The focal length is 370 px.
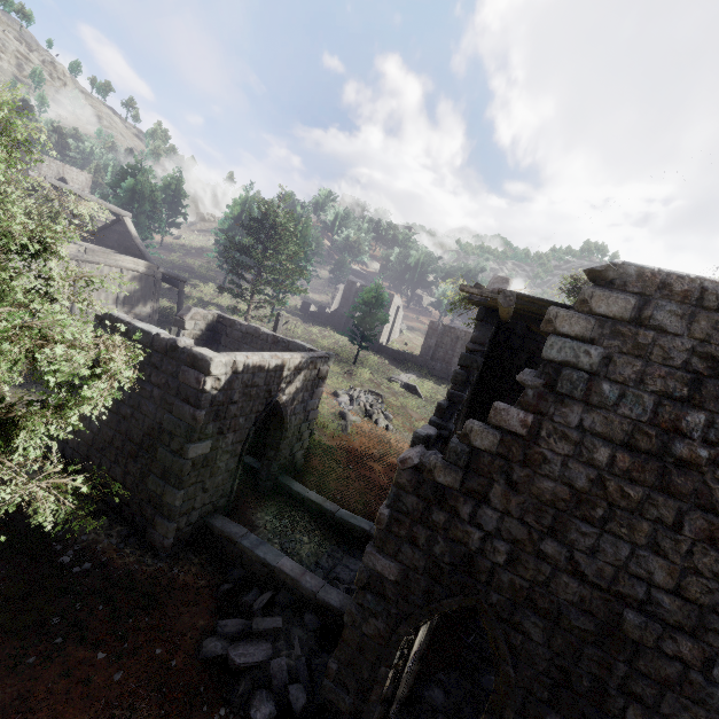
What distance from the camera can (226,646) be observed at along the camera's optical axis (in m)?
7.66

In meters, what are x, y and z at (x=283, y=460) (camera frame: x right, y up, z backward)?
(-2.68, -3.55, -12.93)

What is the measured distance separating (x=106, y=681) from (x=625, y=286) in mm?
10487

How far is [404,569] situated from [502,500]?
7.24ft

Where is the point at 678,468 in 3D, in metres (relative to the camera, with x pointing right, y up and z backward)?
(4.29, -1.46, -4.97)

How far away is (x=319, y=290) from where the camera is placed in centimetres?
6883

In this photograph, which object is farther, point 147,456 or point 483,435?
point 147,456

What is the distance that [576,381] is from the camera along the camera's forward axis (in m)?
5.34

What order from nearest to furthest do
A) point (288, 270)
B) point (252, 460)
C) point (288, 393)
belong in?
point (288, 393) < point (252, 460) < point (288, 270)

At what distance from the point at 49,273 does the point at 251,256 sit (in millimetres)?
18436

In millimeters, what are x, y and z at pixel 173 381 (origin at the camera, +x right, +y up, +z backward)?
(-4433, -517, -8720)

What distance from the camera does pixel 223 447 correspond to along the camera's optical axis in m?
9.68

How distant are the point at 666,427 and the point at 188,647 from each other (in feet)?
31.0

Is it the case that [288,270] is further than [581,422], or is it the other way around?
[288,270]

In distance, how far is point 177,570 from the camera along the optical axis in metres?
8.91

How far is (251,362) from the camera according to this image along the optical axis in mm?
9579

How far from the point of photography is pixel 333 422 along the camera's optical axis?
1956 centimetres

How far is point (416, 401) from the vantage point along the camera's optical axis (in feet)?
98.6

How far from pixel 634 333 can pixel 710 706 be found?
16.5 feet

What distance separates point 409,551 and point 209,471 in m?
5.67

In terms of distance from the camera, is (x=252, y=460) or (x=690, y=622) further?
(x=252, y=460)

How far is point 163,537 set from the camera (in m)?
8.95

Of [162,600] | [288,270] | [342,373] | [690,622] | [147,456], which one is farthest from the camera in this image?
[342,373]
